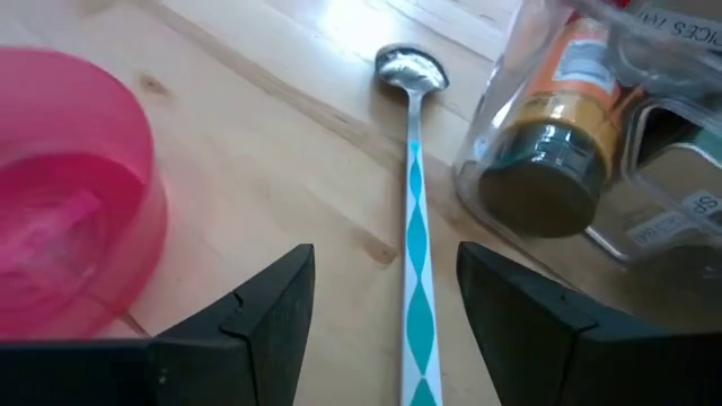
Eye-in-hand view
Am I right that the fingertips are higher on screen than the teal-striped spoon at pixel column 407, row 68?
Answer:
no
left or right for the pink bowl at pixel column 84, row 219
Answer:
left
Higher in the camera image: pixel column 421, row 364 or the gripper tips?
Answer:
the gripper tips
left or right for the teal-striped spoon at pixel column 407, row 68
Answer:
right
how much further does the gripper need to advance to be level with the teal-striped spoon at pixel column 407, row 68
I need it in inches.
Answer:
4.9 in
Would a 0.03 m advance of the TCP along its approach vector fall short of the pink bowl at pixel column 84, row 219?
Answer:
yes
